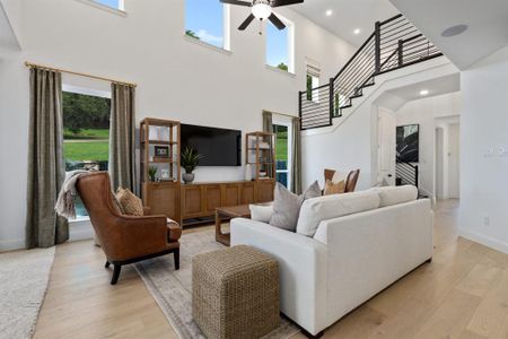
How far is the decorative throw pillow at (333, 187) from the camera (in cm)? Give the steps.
Edge pixels: (324, 187), (345, 187)
Physical size ≈ 35.5 cm
Apparent size = 345 - 324 = 21 px
Focal length ≈ 240 px
Depth = focal length · physical size / apparent size = 240 · 35.5 / 21 = 405.7 cm
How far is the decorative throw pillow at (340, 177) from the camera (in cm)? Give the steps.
Edge pixels: (332, 180), (348, 171)
Physical size ≈ 39.0 cm
Apparent size = √((348 - 332)² + (180 - 171)²) = 18 px
Depth = focal length · physical size / apparent size = 240 · 39.0 / 18 = 520.0 cm
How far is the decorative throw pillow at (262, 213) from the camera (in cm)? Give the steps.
Edge pixels: (249, 210), (273, 210)
Physical size ≈ 21.3 cm
Apparent size = 273 - 249 = 24 px
Depth = focal length · physical size / apparent size = 240 · 21.3 / 24 = 213.0 cm
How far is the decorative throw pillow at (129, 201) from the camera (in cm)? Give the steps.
Edge pixels: (116, 192), (143, 215)
Physical size ≈ 37.8 cm
Apparent size = √((143 - 116)² + (215 - 192)²) = 35 px
Depth = focal length · physical size / apparent size = 240 · 37.8 / 35 = 259.2 cm
